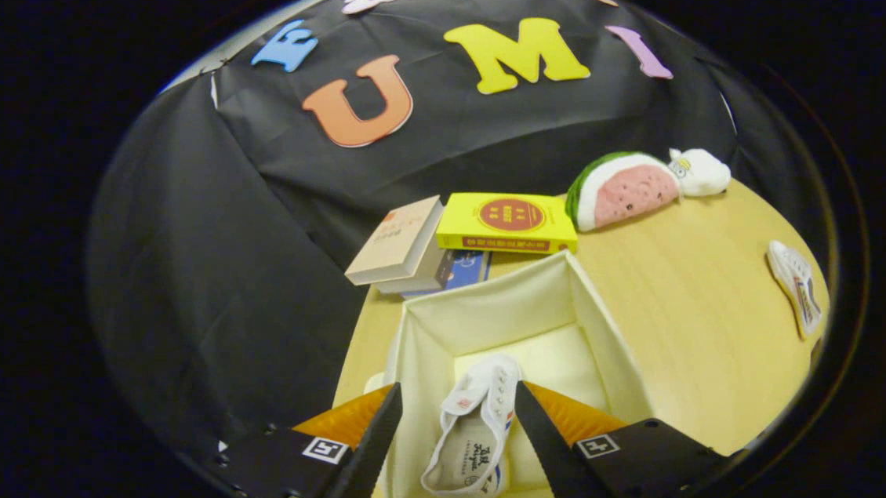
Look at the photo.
With the storage box at (x=530, y=314) as the fixed target, is the yellow book at (x=492, y=222) moved down or up in the image?

down

Please say whether the tan book at (x=387, y=259) appears left or right of the storage box at (x=530, y=314) in the photo.

left

Does sliding the yellow book at (x=492, y=222) across to the storage box at (x=530, y=314) bring it closer to the camera or take it farther from the camera?

closer

To be at the storage box at (x=530, y=314), must the tan book at (x=387, y=259) go farther from the camera or closer to it?

closer

